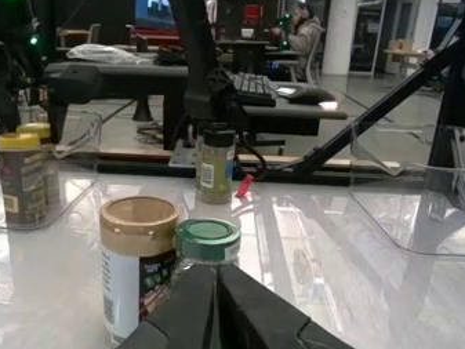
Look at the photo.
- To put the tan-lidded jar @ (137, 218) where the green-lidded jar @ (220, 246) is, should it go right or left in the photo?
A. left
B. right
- B. right
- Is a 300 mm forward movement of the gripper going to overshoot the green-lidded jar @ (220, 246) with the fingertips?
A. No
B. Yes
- B. Yes
